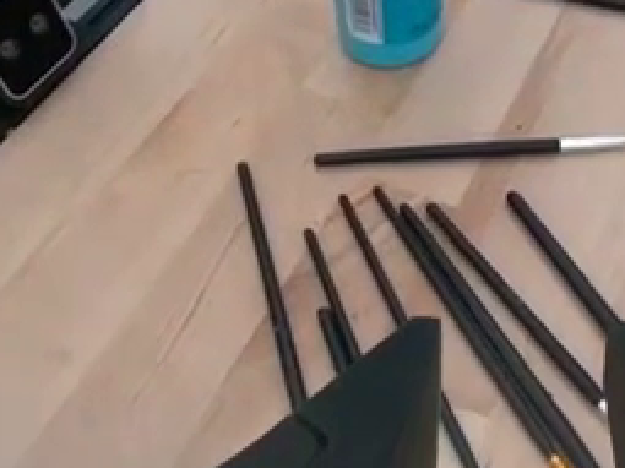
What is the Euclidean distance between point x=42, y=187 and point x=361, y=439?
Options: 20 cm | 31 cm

31 cm

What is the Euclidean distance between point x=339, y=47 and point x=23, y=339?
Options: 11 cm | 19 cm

19 cm

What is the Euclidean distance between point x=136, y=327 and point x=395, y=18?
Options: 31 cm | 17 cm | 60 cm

17 cm

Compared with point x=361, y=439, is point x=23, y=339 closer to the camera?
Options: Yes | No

No

